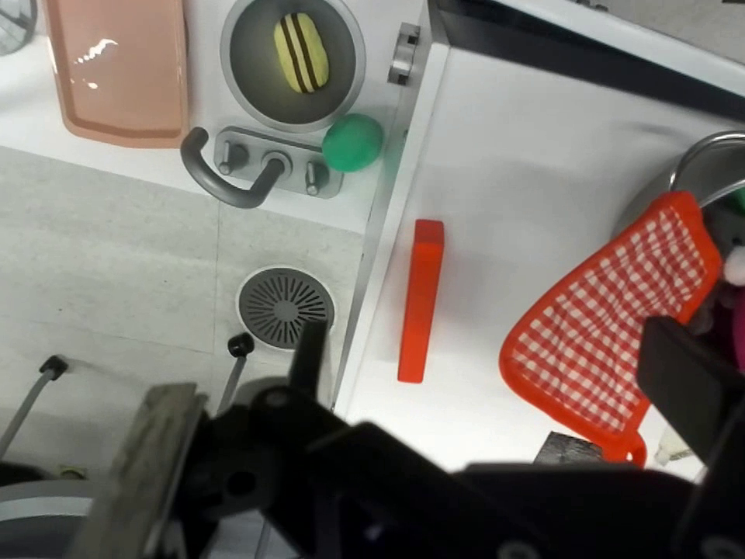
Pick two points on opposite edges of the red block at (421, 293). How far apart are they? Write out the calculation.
Real size ≈ 9.4 cm
Edges: (411, 383), (431, 220)
Size in the image = sqrt((431 - 411)^2 + (383 - 220)^2) = 164 px
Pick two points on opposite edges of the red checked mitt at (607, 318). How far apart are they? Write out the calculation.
Real size ≈ 10.3 cm
Edges: (564, 425), (656, 199)
Size in the image = sqrt((656 - 564)^2 + (425 - 199)^2) = 244 px
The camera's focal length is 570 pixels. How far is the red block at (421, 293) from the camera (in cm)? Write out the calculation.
Distance from the camera = focal length * real size / size in the image = 570 * 9.4 / 164 = 32.7 cm
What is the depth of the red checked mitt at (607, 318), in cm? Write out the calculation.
Distance from the camera = focal length * real size / size in the image = 570 * 10.3 / 244 = 24.1 cm
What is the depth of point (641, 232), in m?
0.220
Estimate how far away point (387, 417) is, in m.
0.378
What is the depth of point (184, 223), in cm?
127.7
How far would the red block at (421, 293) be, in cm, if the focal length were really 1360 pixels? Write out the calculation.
Distance from the camera = focal length * real size / size in the image = 1360 * 9.4 / 164 = 78.0 cm
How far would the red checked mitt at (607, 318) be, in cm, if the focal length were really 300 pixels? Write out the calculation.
Distance from the camera = focal length * real size / size in the image = 300 * 10.3 / 244 = 12.7 cm
